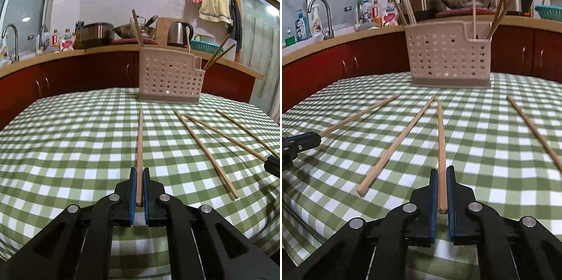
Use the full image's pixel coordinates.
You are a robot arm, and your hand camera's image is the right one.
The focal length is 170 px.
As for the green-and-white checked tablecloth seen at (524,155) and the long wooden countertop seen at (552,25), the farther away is the long wooden countertop.
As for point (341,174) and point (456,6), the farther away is point (456,6).
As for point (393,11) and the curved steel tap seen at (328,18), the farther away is point (393,11).
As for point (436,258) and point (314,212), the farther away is point (314,212).
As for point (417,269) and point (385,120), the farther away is point (385,120).
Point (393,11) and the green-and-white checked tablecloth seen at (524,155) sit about 1339 mm from each other.
